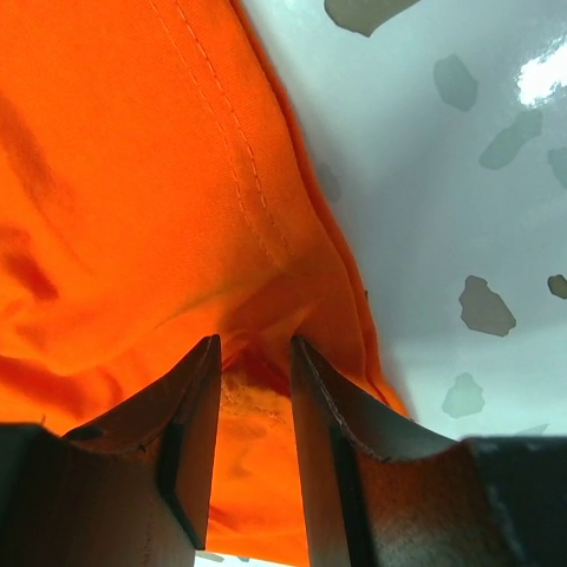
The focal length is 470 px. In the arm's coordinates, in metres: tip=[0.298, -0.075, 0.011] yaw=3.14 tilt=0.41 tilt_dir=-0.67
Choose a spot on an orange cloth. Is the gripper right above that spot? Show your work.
Orange cloth: at (98, 200)
Where the gripper would land: (254, 346)
Error right in the picture: about -0.046 m
Error up in the picture: about 0.045 m
Picture right, in the arm's axes = (cos(yaw), sin(yaw)) = (cos(3.14), sin(3.14)) = (-1.000, 0.002)
Picture up, in the arm's axes = (-sin(yaw), cos(yaw)) = (-0.002, -1.000)
Move = error right * picture right + error up * picture up = -0.046 * (-1.000, 0.002) + 0.045 * (-0.002, -1.000) = (0.046, -0.045) m
Target = tip + move = (0.298, -0.075) + (0.046, -0.045) = (0.344, -0.120) m
Length of the move = sqrt(0.046^2 + (-0.045)^2) = 0.064 m
Lined up (within 0.02 m)? 0.064 >= 0.02, so no
